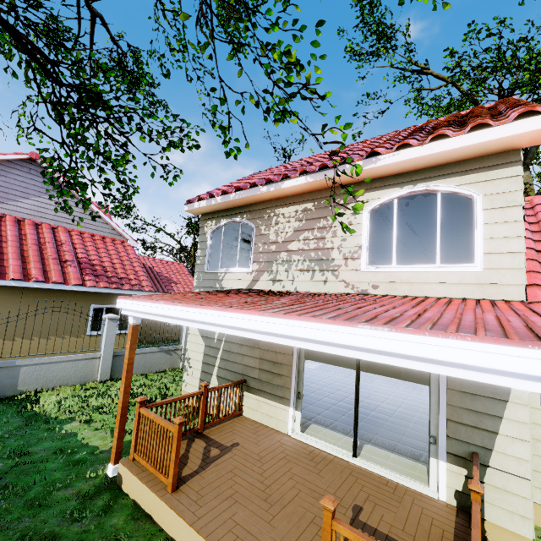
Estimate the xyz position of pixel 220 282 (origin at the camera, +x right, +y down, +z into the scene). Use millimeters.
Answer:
(-1517, 370, 8156)

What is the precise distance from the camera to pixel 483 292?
439 cm

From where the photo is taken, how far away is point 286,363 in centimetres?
638

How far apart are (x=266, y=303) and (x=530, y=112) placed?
5446mm

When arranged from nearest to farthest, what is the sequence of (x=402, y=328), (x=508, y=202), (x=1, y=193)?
(x=402, y=328)
(x=508, y=202)
(x=1, y=193)

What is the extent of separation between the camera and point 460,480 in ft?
13.9

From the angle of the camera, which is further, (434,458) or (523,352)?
(434,458)

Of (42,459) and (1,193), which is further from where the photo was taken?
(1,193)

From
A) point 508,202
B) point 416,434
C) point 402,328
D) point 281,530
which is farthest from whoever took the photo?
point 416,434

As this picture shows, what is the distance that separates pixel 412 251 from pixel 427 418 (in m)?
5.57

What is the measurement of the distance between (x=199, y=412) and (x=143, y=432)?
1402mm

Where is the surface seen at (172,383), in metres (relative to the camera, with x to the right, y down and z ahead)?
(-3.58, 4.14, 9.92)

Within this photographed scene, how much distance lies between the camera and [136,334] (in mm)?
5195

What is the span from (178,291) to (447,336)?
19.2m

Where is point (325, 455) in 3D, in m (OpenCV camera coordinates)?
(1.08, 3.68, 5.38)

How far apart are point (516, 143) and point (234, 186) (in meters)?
6.26

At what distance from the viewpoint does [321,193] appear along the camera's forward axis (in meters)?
6.47

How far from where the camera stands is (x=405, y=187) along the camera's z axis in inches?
211

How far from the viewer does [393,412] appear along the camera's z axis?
7930mm

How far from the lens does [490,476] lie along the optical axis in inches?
159

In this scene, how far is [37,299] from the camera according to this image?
1125cm

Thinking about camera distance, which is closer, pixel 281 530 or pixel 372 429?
pixel 281 530

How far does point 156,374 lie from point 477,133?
11968 millimetres
